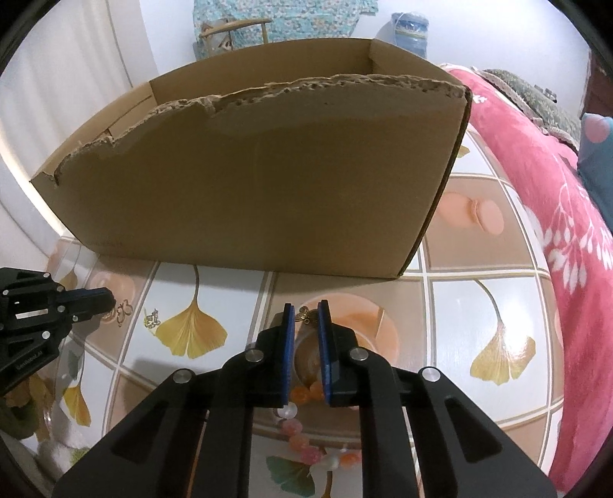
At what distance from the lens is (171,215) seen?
10.7 centimetres

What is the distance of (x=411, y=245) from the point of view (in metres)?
0.107

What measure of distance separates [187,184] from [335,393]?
0.318ft

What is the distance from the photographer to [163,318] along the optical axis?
133 millimetres

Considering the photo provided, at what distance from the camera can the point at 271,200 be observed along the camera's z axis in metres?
0.092

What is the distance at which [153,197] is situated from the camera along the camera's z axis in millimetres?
95

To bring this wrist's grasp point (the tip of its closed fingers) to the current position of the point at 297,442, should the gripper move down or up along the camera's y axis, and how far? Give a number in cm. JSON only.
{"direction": "down", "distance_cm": 5.6}

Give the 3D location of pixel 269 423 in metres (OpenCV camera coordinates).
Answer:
(-0.017, 0.086, 0.096)

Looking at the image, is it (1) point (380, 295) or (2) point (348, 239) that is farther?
(1) point (380, 295)

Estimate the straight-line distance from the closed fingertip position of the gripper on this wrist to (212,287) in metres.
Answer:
0.064

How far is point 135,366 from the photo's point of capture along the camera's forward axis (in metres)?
0.113

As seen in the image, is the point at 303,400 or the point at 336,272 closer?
the point at 303,400

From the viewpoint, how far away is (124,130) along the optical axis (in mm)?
193

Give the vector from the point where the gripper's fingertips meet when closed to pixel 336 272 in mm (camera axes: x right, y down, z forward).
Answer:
(18, -25, 7)

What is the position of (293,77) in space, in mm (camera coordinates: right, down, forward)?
(-12, -199, 213)

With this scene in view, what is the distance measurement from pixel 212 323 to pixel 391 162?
0.414 feet

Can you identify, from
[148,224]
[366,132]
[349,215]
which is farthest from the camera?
[148,224]

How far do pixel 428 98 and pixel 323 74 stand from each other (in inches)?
8.69

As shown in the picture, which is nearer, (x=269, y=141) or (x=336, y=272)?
(x=269, y=141)

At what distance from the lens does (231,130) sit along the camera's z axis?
66mm

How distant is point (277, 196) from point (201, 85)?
260 millimetres

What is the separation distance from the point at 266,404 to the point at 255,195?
0.253ft

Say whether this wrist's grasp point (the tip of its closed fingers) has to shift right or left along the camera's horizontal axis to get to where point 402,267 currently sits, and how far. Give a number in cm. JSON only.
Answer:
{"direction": "right", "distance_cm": 5.5}

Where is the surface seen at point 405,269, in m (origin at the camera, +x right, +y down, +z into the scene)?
(0.058, 0.009, 0.125)

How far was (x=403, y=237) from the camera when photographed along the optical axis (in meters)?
0.102

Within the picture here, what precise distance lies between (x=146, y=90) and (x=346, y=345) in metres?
0.366

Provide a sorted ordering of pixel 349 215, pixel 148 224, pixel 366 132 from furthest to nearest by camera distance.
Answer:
pixel 148 224 → pixel 349 215 → pixel 366 132
